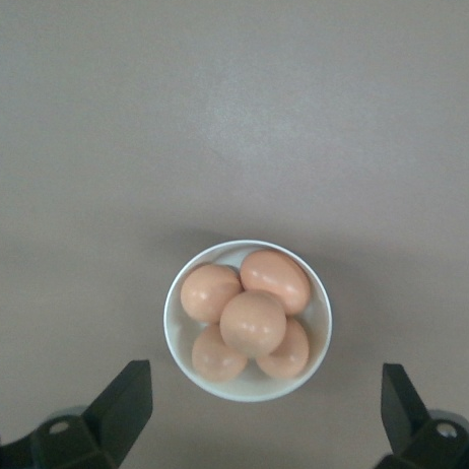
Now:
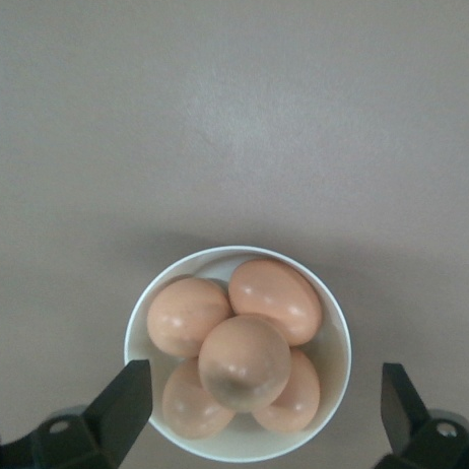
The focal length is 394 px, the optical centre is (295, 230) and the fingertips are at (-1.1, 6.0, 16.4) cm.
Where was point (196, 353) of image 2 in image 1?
[218, 319]
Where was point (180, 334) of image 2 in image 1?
[205, 304]
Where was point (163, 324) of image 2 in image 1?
[193, 297]
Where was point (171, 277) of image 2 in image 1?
[196, 264]
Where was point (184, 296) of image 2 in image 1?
[207, 277]
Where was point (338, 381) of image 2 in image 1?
[322, 341]
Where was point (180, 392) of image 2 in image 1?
[205, 348]
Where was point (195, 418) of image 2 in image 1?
[216, 367]
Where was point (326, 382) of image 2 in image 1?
[313, 342]
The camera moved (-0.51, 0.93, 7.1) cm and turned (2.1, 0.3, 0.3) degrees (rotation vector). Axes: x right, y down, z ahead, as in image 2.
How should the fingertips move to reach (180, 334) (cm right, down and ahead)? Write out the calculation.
In image 1: (205, 304)
Lens distortion: small
Corrected for the turn = (205, 304) rotated by (-2.1, -0.3, -0.3) degrees = (203, 320)
Shift in x = 203 − 180 = 23 px
Pixels from centre = 203 − 295 = -92 px
Depth = (focal length × move right − pixels from centre × move ahead) / shift = (394 × (-0.51) − (-92) × 7.1) / 23 = (-200.94 − (-653.2)) / 23 = 452.26 / 23 = 19.7 cm
Right of the camera = (x − centre x) × depth / focal length = (180 − 295) × 19.7 / 394 = -5.8 cm
Down from the camera = (y − centre y) × depth / focal length = (334 − 230) × 19.7 / 394 = 5.2 cm
From the fingertips = (right, down, depth) − fingertips = (-5.8, 5.2, 19.7) − (-1.1, 6.0, 16.4) = (-4.7, -0.8, 3.3) cm
Between the fingers? no
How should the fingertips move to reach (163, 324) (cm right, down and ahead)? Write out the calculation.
In image 1: (193, 297)
Lens distortion: small
Corrected for the turn = (193, 297) rotated by (-2.1, -0.3, -0.3) degrees = (190, 313)
Shift in x = 190 − 163 = 27 px
Pixels from centre = 190 − 295 = -105 px
Depth = (focal length × move right − pixels from centre × move ahead) / shift = (394 × (-0.51) − (-105) × 7.1) / 27 = (-200.94 − (-745.5)) / 27 = 544.56 / 27 = 20.2 cm
Right of the camera = (x − centre x) × depth / focal length = (163 − 295) × 20.2 / 394 = -6.8 cm
Down from the camera = (y − centre y) × depth / focal length = (324 − 230) × 20.2 / 394 = 4.8 cm
From the fingertips = (right, down, depth) − fingertips = (-6.8, 4.8, 20.2) − (-1.1, 6.0, 16.4) = (-5.7, -1.2, 3.8) cm
Between the fingers? no
